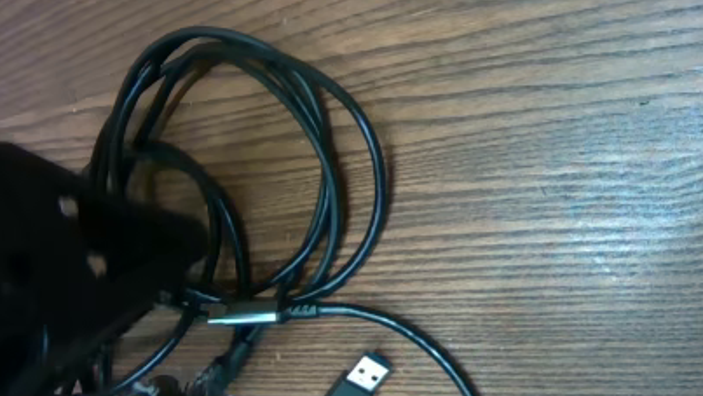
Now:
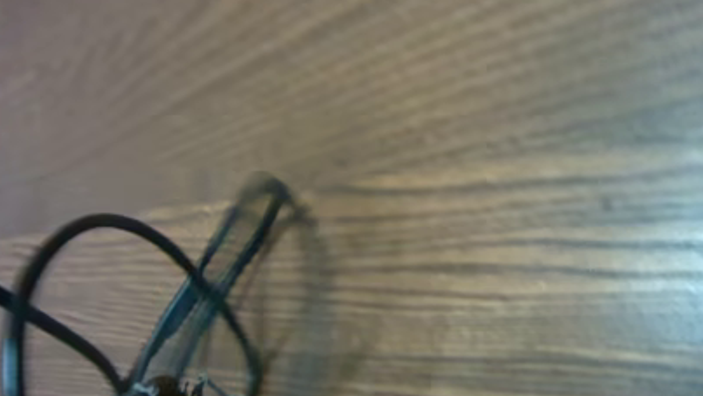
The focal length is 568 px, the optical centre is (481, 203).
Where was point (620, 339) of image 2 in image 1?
[450, 173]
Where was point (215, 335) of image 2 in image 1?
hidden
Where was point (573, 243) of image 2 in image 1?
[411, 99]
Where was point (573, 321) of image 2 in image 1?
[413, 164]
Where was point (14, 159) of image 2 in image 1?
out of view
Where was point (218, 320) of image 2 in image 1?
hidden
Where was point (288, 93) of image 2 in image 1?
out of view
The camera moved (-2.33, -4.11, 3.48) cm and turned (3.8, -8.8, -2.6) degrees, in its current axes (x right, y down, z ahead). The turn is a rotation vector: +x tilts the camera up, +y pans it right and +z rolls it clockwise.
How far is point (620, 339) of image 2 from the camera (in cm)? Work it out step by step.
Same point in image 1: (450, 173)
Lens distortion: small
With the camera's turn undone = (450, 173) rotated by (-3.8, 8.8, 2.6) degrees = (538, 211)
Parallax in y = 211 - 339 = -128 px
Pixels from centre = 211 - 203 = 8 px
Depth = (focal length * move down - pixels from centre * move ahead) / parallax = (568 * (-4.11) - 8 * 3.48) / (-128) = (-2334.48 - 27.84) / (-128) = -2362.32 / (-128) = 18.5 cm
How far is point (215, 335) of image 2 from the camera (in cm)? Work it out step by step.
Same point in image 1: hidden, so can't triangulate
Estimated depth: about 27.5 cm
